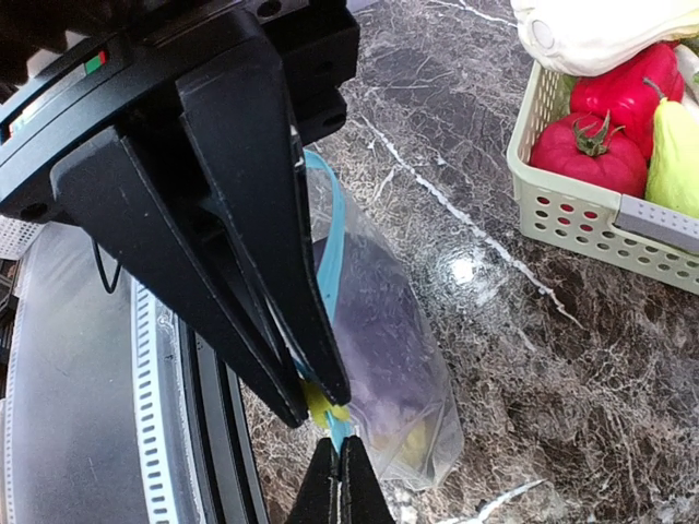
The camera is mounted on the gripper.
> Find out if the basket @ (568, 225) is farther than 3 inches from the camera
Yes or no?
Yes
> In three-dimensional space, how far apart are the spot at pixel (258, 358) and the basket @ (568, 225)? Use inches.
The distance is about 7.9 inches.
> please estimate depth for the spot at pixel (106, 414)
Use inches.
Somewhere near 12.3 inches.
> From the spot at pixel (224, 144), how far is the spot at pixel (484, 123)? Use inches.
I get 11.7 inches.
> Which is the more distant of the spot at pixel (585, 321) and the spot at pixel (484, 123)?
That would be the spot at pixel (484, 123).
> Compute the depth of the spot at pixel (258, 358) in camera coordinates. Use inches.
That's 3.0 inches.
